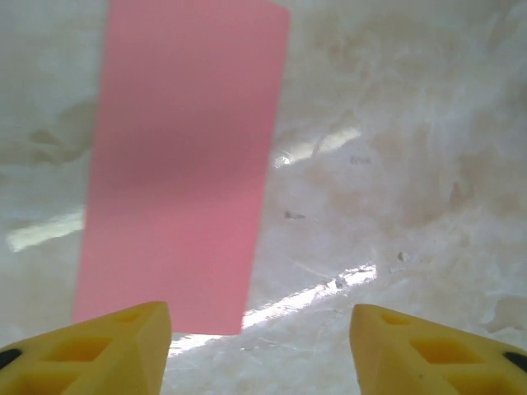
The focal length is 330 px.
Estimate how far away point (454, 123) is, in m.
0.211
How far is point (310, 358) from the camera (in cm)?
20.6
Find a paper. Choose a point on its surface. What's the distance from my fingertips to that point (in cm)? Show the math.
Where the fingertips would meet: at (260, 318), depth ≈ 9.4 cm
Paper: at (182, 164), depth ≈ 18.1 cm
Ahead = object depth - fingertip depth = 18.1 - 9.4 = 8.7 cm
Right of the fingertips ≈ -4.3 cm
Down from the fingertips ≈ -5.4 cm
Total distance = √(ahead² + right² + down²) = √(8.7² + (-4.3)² + (-5.4)²) = 11.1 cm
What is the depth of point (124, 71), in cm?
17.1
